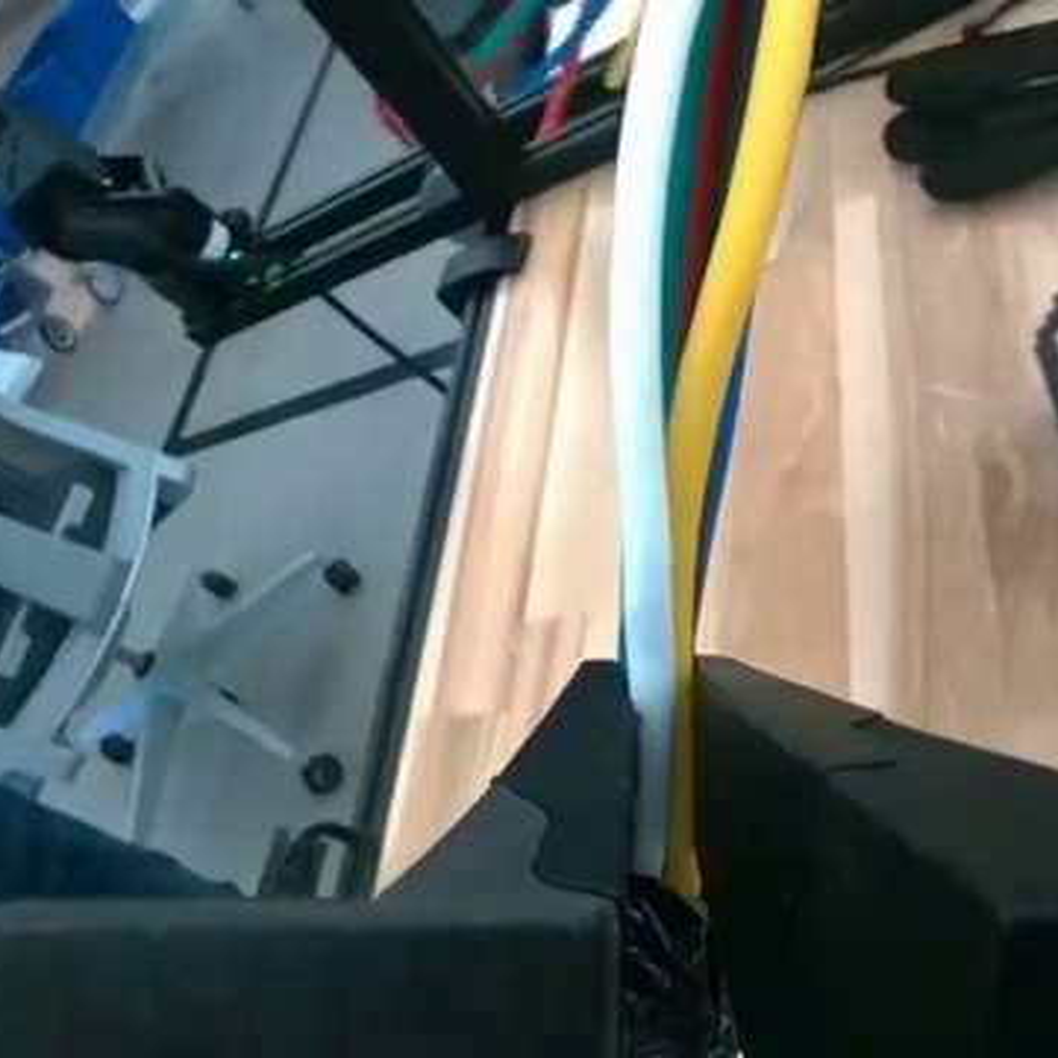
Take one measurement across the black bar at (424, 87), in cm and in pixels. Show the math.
True span ≈ 3.9 cm
Edge pixels: (398, 110), (457, 61)
Span in pixels = √((457 − 398)² + (110 − 61)²) = 77 px
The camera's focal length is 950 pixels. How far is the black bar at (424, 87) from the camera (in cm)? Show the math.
Depth = focal length × true span ÷ span in pixels = 950 × 3.9 ÷ 77 = 48.1 cm
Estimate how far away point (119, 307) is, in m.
3.392
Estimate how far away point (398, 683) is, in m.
0.412
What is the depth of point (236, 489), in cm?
229.1
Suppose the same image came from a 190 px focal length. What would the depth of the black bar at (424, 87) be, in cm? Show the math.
Depth = focal length × true span ÷ span in pixels = 190 × 3.9 ÷ 77 = 9.6 cm
